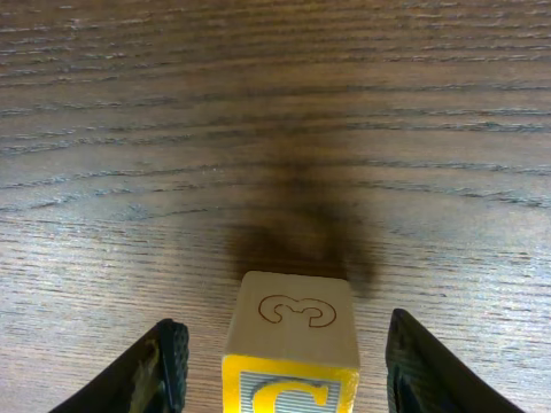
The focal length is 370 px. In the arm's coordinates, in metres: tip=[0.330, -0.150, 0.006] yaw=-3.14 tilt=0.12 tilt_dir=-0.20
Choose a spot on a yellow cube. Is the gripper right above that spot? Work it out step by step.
Yellow cube: at (292, 357)
Going straight down, the gripper lands at: (270, 339)
Offset right in the picture ≈ 0.006 m
Offset up in the picture ≈ 0.009 m (as if seen from straight overhead; perspective puts the point's pixel below the landing spot)
Picture right, in the arm's axes = (cos(yaw), sin(yaw)) = (cos(-3.14), sin(-3.14)) = (-1.000, -0.002)
Picture up, in the arm's axes = (-sin(yaw), cos(yaw)) = (0.002, -1.000)
Move = offset right × picture right + offset up × picture up = 0.006 × (-1.000, -0.002) + 0.009 × (0.002, -1.000) = (-0.006, -0.009) m
Target = tip + move = (0.330, -0.150) + (-0.006, -0.009) = (0.324, -0.159) m
Distance to move = √((-0.006)² + (-0.009)²) = 0.011 m
Lined up (within 0.02 m)? 0.011 < 0.02, so yes
